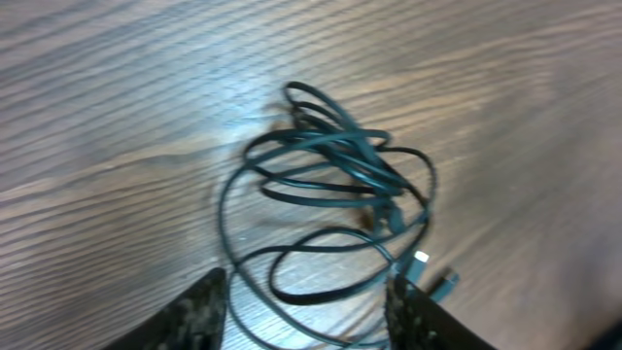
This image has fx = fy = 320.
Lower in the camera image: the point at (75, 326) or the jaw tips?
the point at (75, 326)
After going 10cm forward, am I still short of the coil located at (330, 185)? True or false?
true
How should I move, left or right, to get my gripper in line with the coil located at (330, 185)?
right
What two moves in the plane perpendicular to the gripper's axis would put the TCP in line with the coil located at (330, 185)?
right 1.5cm, then down 4.0cm
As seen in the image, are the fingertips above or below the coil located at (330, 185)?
below
